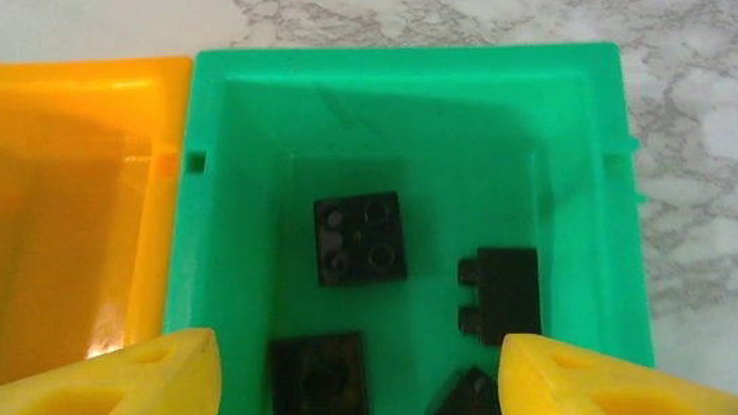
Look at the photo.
left or right of the jaws: the orange-yellow bin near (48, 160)
A: right
B: left
Answer:
B
How much distance separates the camera from the orange-yellow bin?
A: 6.6 inches
B: 9.4 inches
Answer:
B
